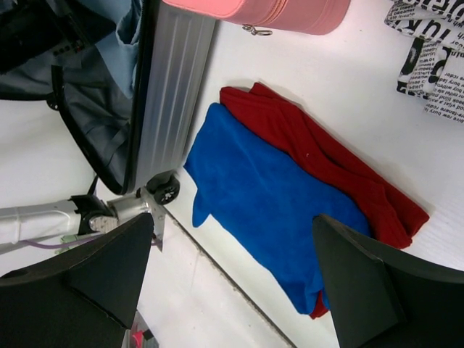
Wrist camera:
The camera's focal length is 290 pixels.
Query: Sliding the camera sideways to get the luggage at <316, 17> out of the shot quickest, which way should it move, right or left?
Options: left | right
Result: left
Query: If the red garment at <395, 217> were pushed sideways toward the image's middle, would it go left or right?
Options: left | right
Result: left
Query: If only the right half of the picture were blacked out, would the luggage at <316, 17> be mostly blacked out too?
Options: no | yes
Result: yes
